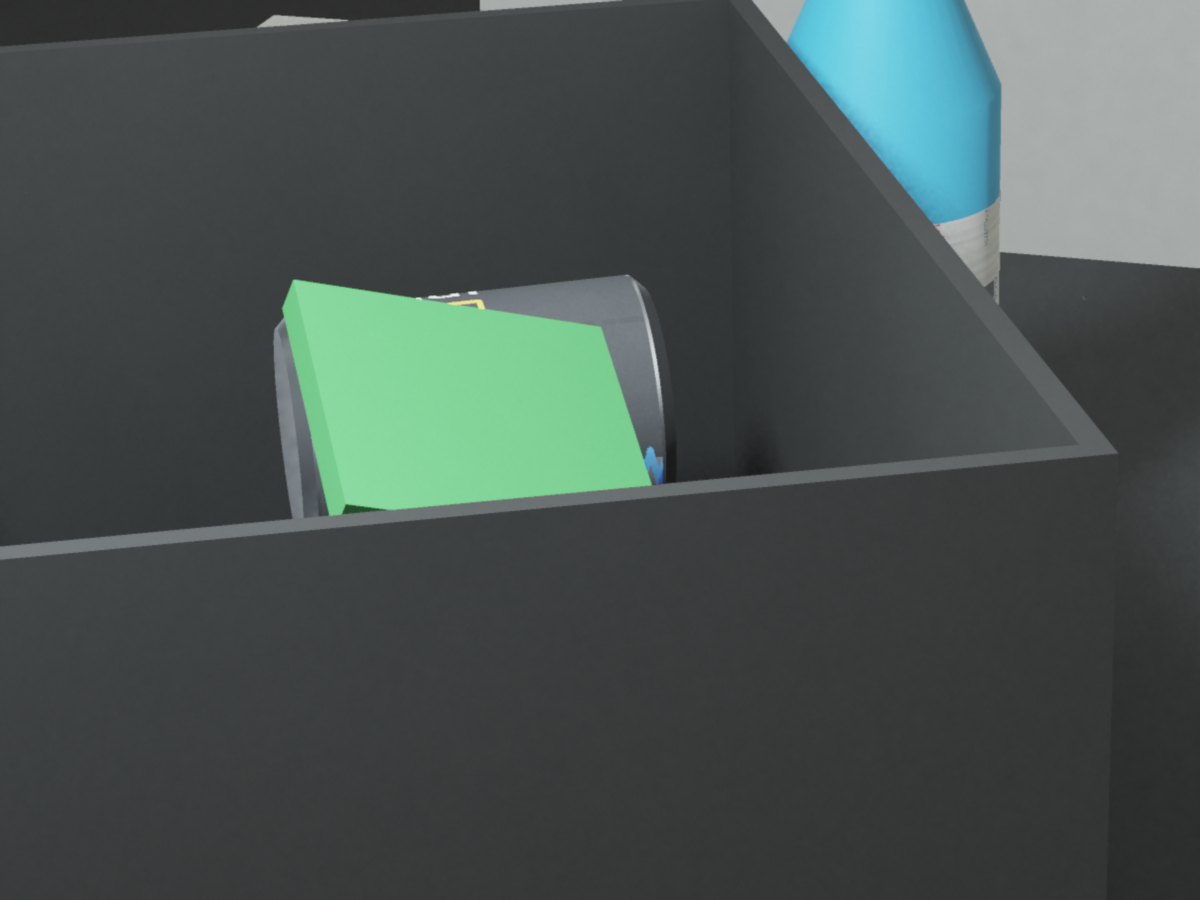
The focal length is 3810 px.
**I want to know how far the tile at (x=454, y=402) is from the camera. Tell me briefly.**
About 98.9 cm from the camera.

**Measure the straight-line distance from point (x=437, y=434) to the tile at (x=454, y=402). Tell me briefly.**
Around 1.6 cm, point to point.

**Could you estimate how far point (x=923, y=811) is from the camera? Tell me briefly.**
88.8 cm, roughly.

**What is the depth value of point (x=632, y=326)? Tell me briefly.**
Roughly 110.9 cm from the viewpoint.

